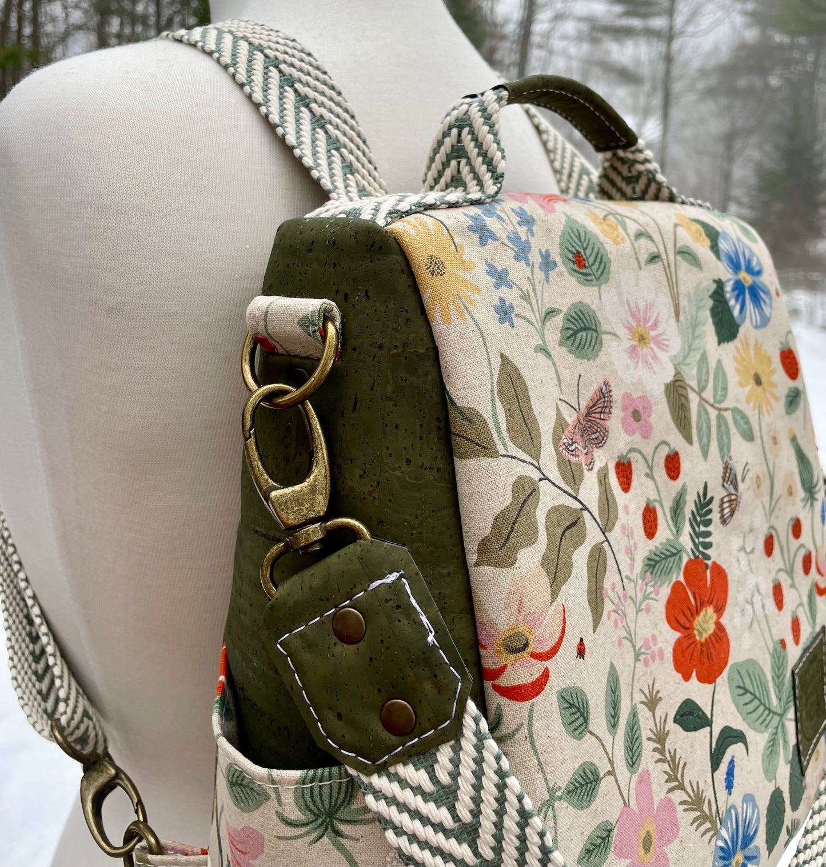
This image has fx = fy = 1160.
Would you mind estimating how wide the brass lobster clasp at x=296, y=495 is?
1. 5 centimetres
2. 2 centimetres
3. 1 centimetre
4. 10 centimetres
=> 2. 2 centimetres
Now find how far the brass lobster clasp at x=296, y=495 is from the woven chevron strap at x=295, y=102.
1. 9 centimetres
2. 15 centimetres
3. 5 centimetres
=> 2. 15 centimetres
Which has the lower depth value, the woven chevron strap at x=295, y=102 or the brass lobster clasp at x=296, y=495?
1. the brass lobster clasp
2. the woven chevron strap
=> 1. the brass lobster clasp
